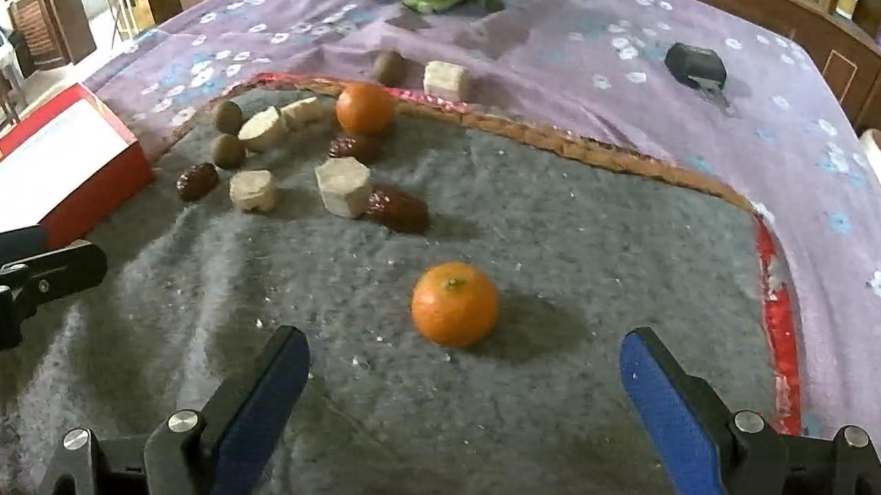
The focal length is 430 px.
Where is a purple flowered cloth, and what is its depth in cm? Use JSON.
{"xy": [574, 52], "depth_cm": 36.2}
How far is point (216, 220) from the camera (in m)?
0.211
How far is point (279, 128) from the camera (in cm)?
24.6
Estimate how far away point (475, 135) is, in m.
0.256
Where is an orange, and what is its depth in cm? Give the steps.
Position in the image: (454, 305)
Opposite edges: (411, 304), (498, 304)
Size in the image = 498 - 411 = 87 px
True size ≈ 3.4 cm
Distance from the camera = focal length * true size / size in the image = 430 * 3.4 / 87 = 16.8 cm
